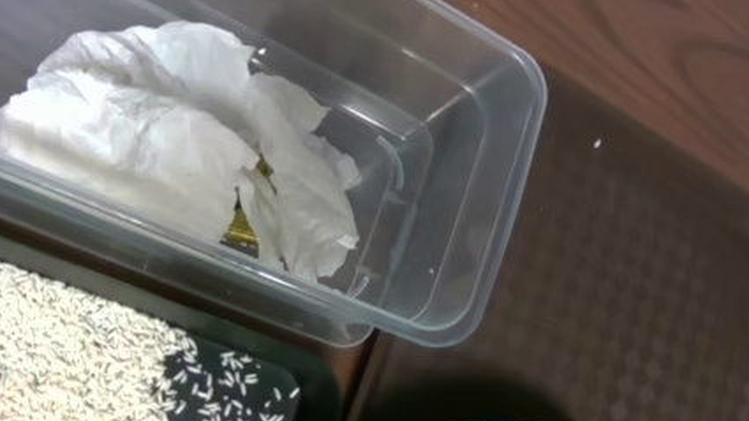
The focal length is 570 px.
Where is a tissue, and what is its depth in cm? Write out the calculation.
Location: (145, 117)
Endpoints: (46, 59), (347, 202)
Size in pixels = √((347 - 46)² + (202 - 59)²) = 333 px
Real size ≈ 13.9 cm
Distance from the camera = focal length × real size / size in pixels = 570 × 13.9 / 333 = 23.8 cm
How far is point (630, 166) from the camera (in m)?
0.387
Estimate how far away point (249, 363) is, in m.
0.293
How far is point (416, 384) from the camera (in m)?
0.323
